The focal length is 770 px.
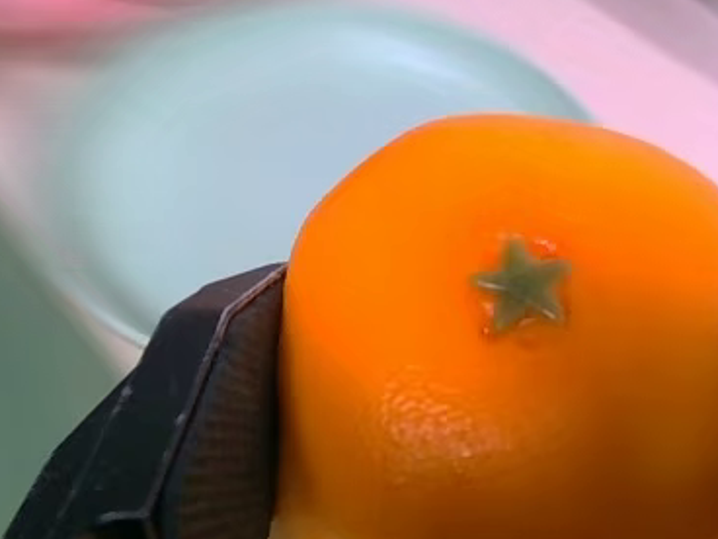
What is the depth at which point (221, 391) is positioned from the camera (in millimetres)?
72

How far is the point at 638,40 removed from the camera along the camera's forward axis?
16.01 inches

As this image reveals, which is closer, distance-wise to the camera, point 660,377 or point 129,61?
point 660,377

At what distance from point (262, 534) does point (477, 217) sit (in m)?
0.040

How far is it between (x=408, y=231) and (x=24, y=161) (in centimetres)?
22.9

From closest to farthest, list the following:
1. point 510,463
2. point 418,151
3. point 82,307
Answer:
point 510,463
point 418,151
point 82,307

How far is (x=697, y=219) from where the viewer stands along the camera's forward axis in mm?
84

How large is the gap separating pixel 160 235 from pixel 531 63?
0.177m

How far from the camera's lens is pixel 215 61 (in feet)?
1.043

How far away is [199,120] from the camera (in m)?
0.300

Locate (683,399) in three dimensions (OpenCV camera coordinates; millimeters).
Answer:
(32, 13, 74)

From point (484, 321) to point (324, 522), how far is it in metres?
0.026

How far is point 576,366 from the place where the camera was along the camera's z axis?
7.4 cm

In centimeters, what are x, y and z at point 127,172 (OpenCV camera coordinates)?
(-7.9, -3.3, 27.3)

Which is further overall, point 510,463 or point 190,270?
point 190,270

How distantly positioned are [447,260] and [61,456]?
0.040 meters

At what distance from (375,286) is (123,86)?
23.3 cm

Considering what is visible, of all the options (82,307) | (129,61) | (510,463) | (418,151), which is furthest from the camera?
(129,61)

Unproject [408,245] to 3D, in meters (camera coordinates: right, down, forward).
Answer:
(0.005, -0.003, 0.083)

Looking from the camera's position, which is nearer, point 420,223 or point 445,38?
point 420,223

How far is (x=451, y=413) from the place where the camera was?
7.4cm

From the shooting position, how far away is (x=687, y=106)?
14.38 inches

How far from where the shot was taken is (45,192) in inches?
10.51
